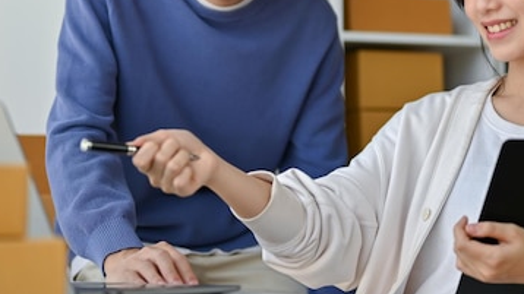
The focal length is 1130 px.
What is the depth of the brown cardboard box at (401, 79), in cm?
308.4
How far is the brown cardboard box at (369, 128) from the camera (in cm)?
303.5
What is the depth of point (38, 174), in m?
2.582
